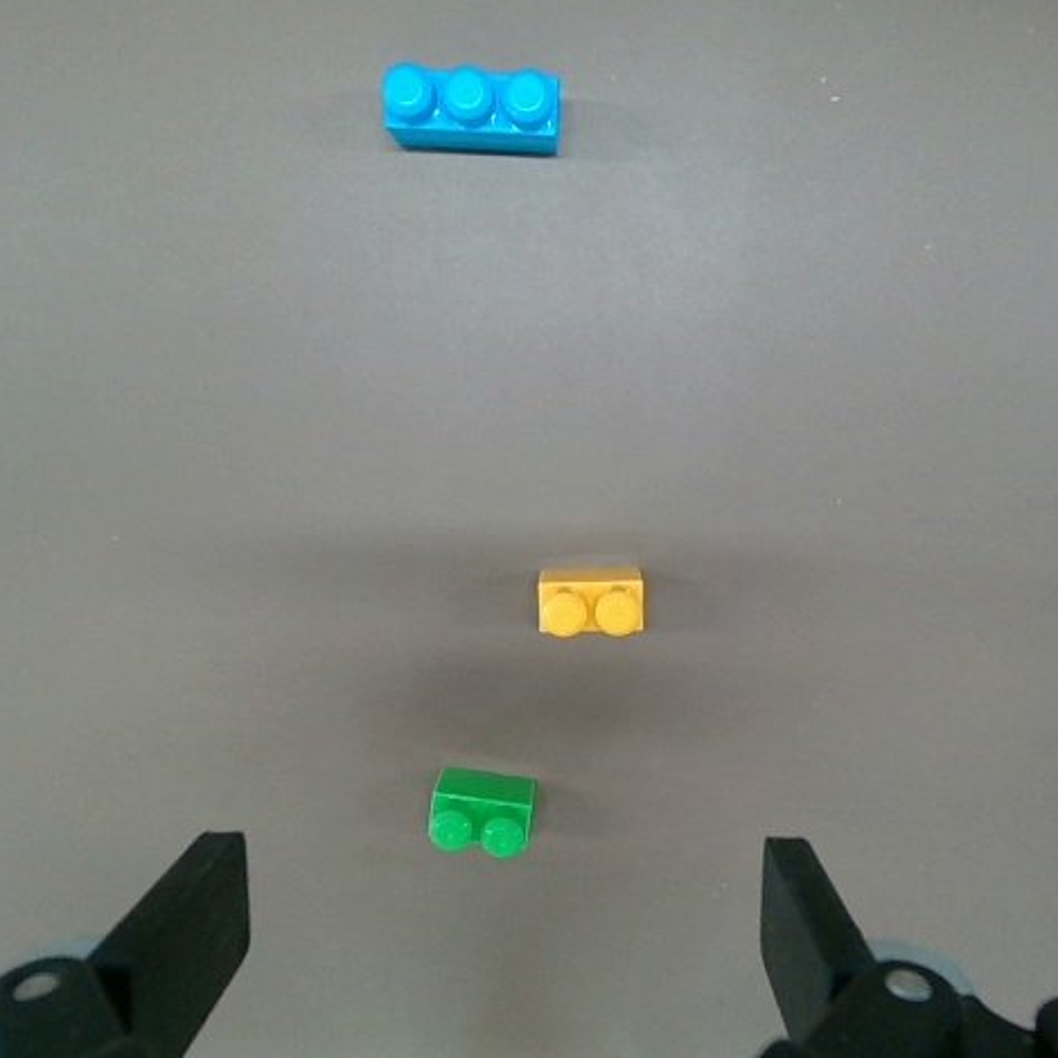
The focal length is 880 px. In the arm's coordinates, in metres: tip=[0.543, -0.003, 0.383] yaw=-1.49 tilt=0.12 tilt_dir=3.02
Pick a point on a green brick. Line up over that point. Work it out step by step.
Green brick: pixel (479, 808)
Spot straight below the gripper: (561, 500)
Gap right in the picture ≈ -0.054 m
Gap up in the picture ≈ -0.181 m
Picture right, in the arm's axes = (cos(yaw), sin(yaw)) = (cos(-1.49), sin(-1.49)) = (0.081, -0.997)
Picture up, in the arm's axes = (-sin(yaw), cos(yaw)) = (0.997, 0.081)
Move = gap right × picture right + gap up × picture up = -0.054 × (0.081, -0.997) + (-0.181) × (0.997, 0.081) = (-0.185, 0.039) m
Target = tip + move = (0.543, -0.003) + (-0.185, 0.039) = (0.358, 0.036) m
Distance to move = √((-0.185)² + 0.039²) = 0.189 m
Already lined up (within 0.02 m)? 0.189 ≥ 0.02, so no
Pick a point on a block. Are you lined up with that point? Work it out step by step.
Block: pixel (463, 109)
Spot straight below the gripper: (561, 500)
Gap right in the picture ≈ -0.046 m
Gap up in the picture ≈ 0.219 m
Picture right, in the arm's axes = (cos(yaw), sin(yaw)) = (cos(-1.49), sin(-1.49)) = (0.081, -0.997)
Picture up, in the arm's axes = (-sin(yaw), cos(yaw)) = (0.997, 0.081)
Move = gap right × picture right + gap up × picture up = -0.046 × (0.081, -0.997) + 0.219 × (0.997, 0.081) = (0.215, 0.064) m
Target = tip + move = (0.543, -0.003) + (0.215, 0.064) = (0.758, 0.061) m
Distance to move = √(0.215² + 0.064²) = 0.224 m
Lined up (within 0.02 m)? 0.224 ≥ 0.02, so no
